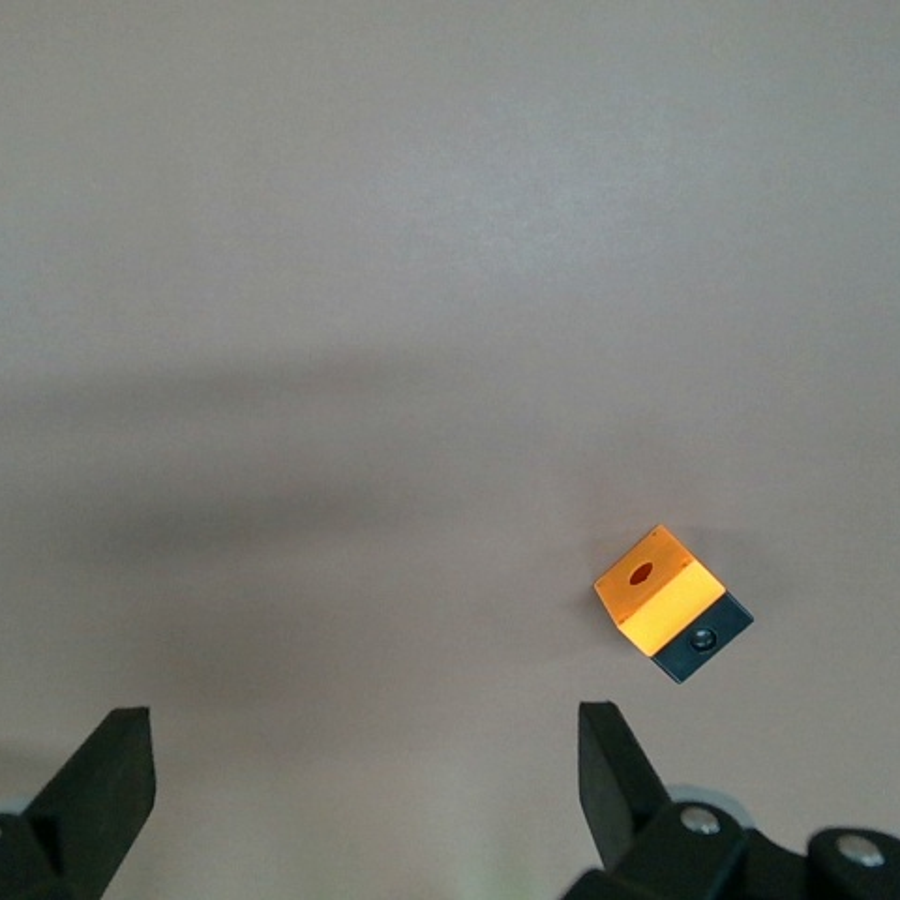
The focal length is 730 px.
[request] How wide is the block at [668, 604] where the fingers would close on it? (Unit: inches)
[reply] 3.7 inches
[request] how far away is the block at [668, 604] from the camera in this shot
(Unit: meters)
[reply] 0.495 meters
